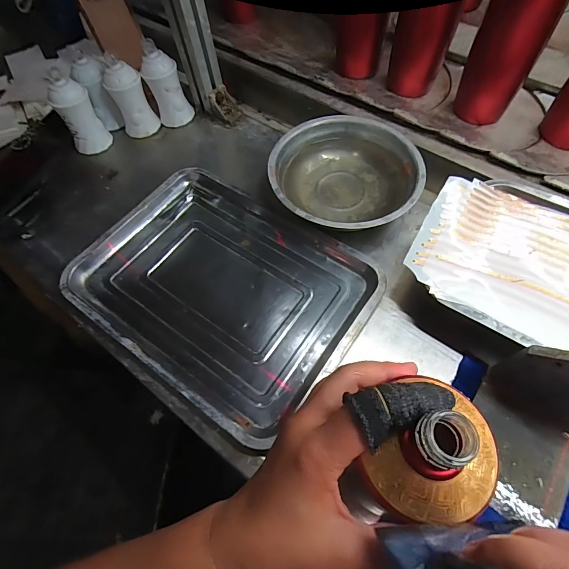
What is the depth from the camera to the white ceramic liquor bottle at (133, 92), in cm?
54.4
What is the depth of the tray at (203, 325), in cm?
42.8
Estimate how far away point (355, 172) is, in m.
0.45
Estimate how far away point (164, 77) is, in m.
0.52
